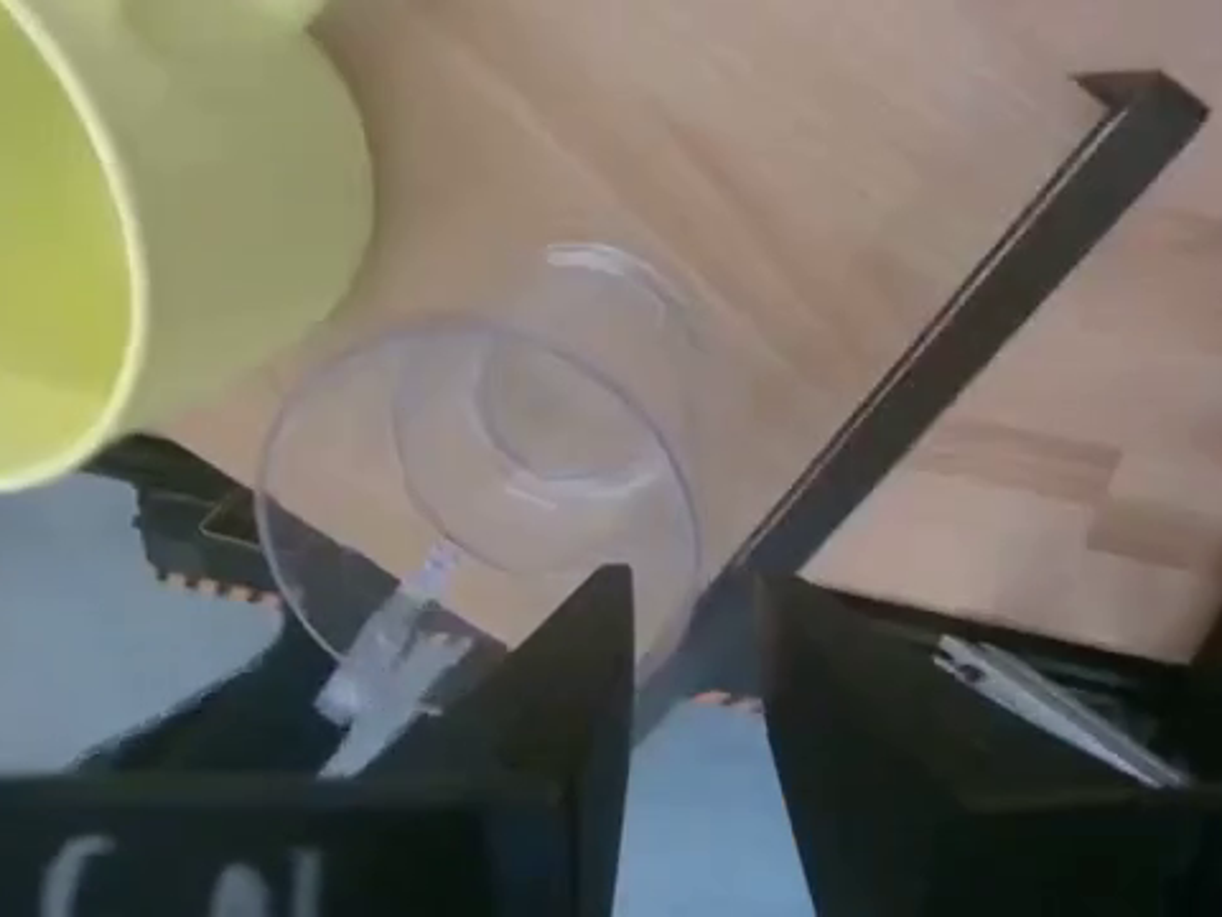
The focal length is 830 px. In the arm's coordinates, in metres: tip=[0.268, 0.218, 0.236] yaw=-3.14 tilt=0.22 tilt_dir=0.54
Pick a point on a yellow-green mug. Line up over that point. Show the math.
Yellow-green mug: at (21, 230)
Where the gripper would land: (748, 345)
Offset right in the picture ≈ -0.147 m
Offset up in the picture ≈ 0.031 m
Picture right, in the arm's axes = (cos(yaw), sin(yaw)) = (cos(-3.14), sin(-3.14)) = (-1.000, -0.002)
Picture up, in the arm's axes = (-sin(yaw), cos(yaw)) = (0.002, -1.000)
Move = offset right · picture right + offset up · picture up = -0.147 · (-1.000, -0.002) + 0.031 · (0.002, -1.000) = (0.147, -0.031) m
Goal = tip + move = (0.268, 0.218) + (0.147, -0.031) = (0.415, 0.187) m
Distance to move = √(0.147² + (-0.031)²) = 0.150 m
Lined up already (within 0.02 m)? 0.150 ≥ 0.02, so no
